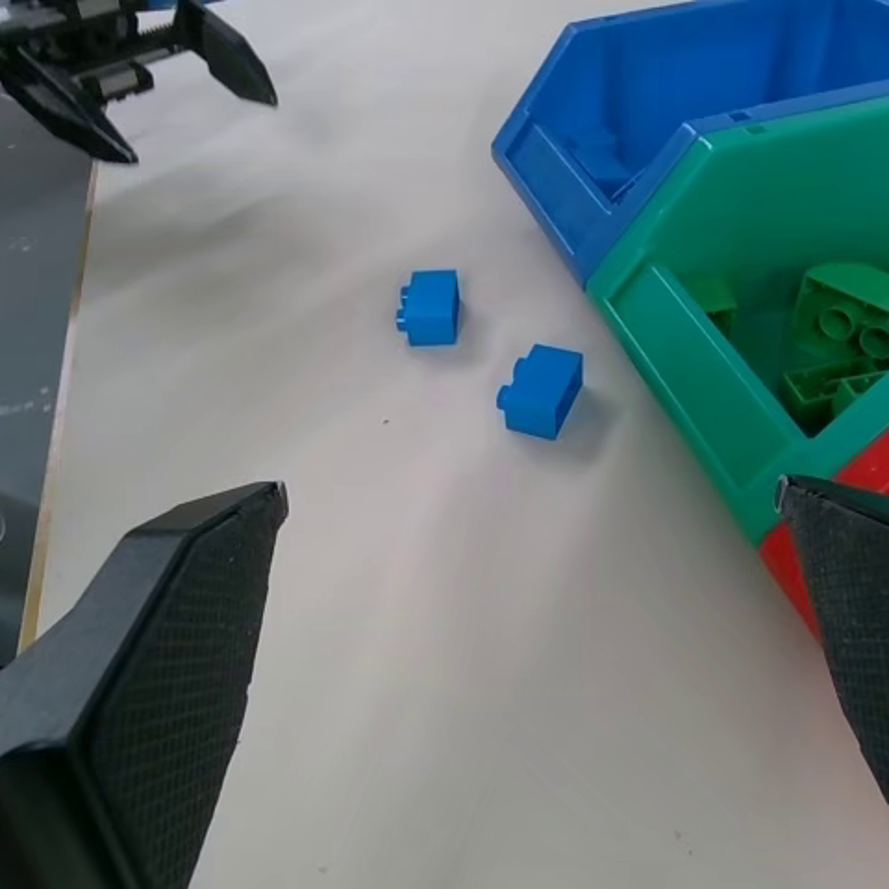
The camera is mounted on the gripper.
the blue block located at 545,378_width (centimeters): 2.2
the blue bin z distance from camera (centimeters): 33.0
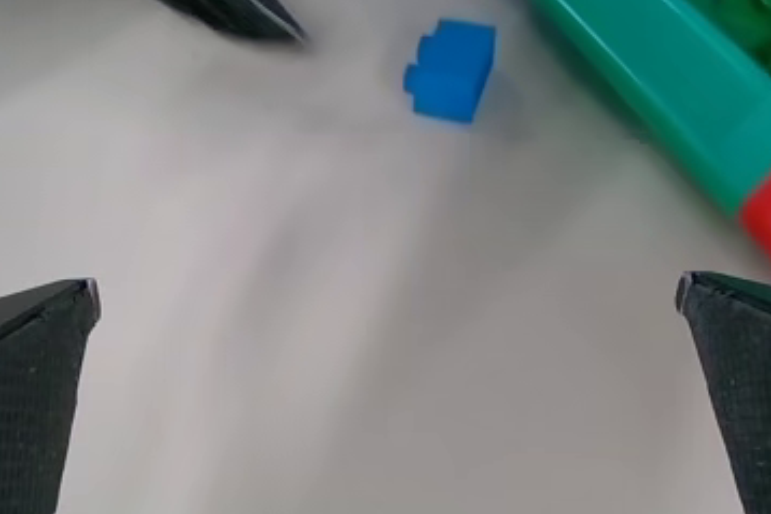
the blue block located at 446,80 z distance from camera (centimeters): 25.3
